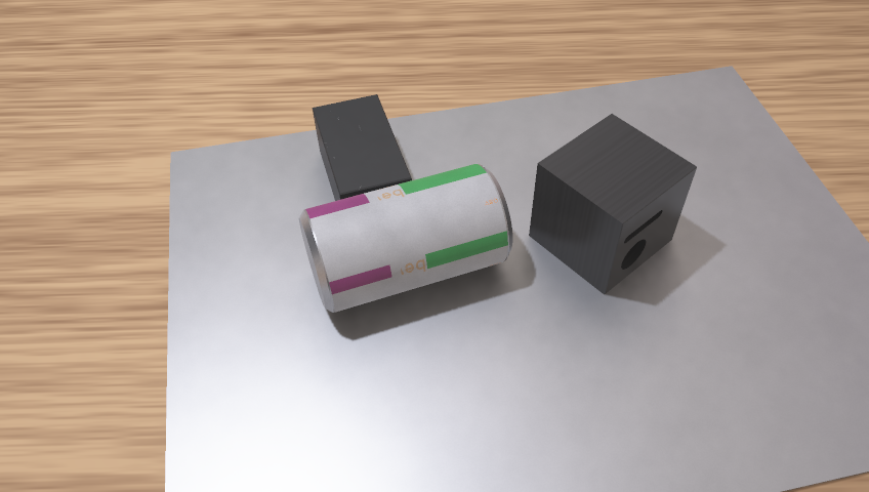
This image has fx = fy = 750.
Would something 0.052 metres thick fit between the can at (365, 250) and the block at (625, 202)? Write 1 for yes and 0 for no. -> 0
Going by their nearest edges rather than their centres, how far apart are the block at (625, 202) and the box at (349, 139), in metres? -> 0.080
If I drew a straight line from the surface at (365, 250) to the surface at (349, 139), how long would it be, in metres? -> 0.113
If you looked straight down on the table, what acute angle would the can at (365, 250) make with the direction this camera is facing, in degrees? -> 71
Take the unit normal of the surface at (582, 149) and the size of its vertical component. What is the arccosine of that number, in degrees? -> 0
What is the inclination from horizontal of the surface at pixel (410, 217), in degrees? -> 22
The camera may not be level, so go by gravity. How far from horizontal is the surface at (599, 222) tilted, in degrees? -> 90
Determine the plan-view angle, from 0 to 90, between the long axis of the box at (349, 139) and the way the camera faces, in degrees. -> 16
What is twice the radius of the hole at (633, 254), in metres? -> 0.023
